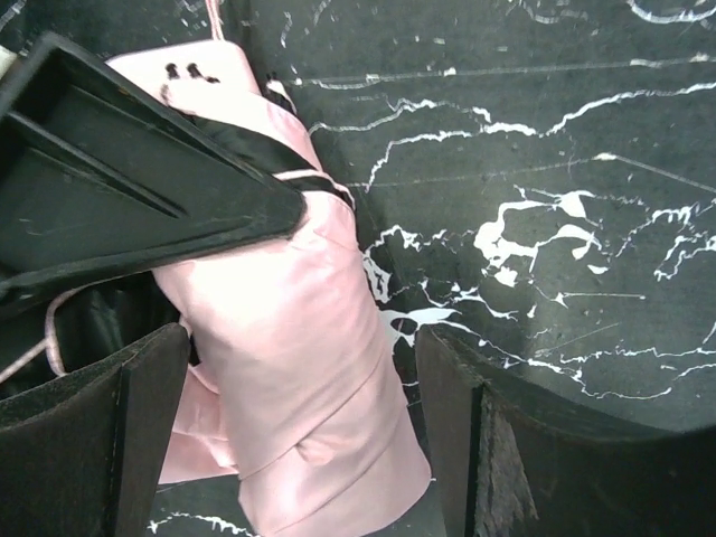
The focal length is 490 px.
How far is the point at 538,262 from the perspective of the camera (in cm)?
18.0

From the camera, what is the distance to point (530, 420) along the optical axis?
73 mm

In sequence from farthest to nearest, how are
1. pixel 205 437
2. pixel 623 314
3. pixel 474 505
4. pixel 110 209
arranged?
pixel 623 314, pixel 205 437, pixel 110 209, pixel 474 505

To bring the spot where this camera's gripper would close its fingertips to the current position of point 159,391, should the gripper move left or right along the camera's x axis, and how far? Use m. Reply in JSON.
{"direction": "left", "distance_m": 0.032}

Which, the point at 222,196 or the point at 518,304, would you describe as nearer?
the point at 222,196

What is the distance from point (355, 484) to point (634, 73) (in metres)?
0.17

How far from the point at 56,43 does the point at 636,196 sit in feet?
0.61

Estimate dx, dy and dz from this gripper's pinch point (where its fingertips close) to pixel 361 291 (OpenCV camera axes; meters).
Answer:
(0.020, -0.012, 0.008)

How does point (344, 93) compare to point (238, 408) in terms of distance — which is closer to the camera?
point (238, 408)

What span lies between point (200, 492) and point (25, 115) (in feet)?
0.53

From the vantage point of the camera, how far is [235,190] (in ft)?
0.46

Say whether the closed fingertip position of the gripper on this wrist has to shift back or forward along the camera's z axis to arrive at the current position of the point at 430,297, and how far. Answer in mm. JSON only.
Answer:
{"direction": "forward", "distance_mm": 39}

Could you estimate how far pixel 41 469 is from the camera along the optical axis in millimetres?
67

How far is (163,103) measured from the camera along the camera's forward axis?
0.15 meters

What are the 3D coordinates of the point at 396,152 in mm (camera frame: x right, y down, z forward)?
(14, -45, 189)

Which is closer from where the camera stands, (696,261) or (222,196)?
(222,196)

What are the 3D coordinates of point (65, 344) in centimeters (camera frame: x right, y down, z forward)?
(-8.2, 2.1, 12.9)

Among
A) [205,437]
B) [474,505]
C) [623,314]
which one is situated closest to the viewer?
[474,505]

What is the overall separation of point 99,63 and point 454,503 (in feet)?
0.46

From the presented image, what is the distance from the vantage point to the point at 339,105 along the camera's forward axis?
19.2 centimetres

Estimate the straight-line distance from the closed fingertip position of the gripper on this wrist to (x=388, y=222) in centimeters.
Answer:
6.3

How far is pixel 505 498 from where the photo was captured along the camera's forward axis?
0.260 ft

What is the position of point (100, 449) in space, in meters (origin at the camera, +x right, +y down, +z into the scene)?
(-0.048, 0.033, 0.085)

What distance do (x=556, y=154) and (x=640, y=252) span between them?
4.4cm

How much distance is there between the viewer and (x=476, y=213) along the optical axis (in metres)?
0.18

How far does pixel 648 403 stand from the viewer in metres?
0.17

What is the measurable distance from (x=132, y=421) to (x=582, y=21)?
192 millimetres
